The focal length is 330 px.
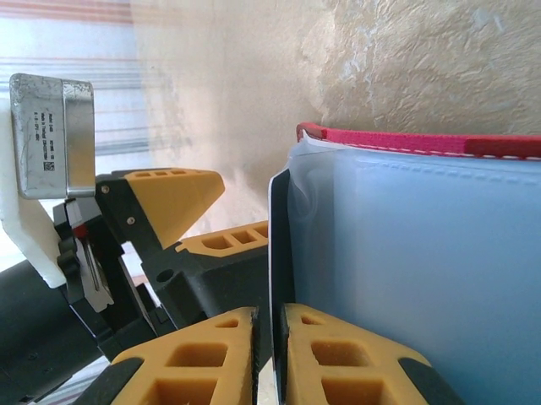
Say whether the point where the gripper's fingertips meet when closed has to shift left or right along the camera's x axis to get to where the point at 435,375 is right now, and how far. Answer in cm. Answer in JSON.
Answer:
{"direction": "right", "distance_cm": 2.9}

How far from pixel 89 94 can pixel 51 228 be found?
0.221 feet

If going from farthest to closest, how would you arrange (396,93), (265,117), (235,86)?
(235,86)
(265,117)
(396,93)

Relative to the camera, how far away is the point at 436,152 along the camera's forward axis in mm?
78

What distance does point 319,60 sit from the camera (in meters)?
0.136

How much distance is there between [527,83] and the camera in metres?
0.074

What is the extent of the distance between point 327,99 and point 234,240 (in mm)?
68

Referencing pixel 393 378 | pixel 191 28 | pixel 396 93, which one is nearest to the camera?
pixel 393 378

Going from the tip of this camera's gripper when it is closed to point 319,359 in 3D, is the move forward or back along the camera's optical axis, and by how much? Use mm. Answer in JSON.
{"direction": "back", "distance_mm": 22}

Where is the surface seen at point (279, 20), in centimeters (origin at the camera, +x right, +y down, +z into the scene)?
(0.5, -8.5, 15.6)

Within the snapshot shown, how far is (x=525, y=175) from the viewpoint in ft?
0.216

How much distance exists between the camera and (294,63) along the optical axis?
15.2 centimetres

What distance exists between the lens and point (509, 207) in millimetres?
66

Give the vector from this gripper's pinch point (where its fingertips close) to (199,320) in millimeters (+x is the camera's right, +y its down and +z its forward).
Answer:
(-24, 7, 20)

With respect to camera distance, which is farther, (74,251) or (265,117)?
(265,117)

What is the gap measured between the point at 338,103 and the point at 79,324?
13.6cm

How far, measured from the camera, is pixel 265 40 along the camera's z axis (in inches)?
6.74

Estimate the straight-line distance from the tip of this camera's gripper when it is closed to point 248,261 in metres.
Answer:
0.026

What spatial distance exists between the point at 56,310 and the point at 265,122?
0.435 feet

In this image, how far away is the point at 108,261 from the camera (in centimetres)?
15.9

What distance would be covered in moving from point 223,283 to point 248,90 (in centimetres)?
12.7

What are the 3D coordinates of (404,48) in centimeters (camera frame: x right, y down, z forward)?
(4.1, -4.6, 10.0)

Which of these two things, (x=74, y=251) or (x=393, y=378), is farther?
(x=74, y=251)

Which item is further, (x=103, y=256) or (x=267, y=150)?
(x=267, y=150)

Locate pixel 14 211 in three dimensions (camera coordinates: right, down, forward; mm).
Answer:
(-89, 4, 116)

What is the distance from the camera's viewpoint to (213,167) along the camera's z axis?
28.4 centimetres

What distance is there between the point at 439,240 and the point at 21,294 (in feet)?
0.493
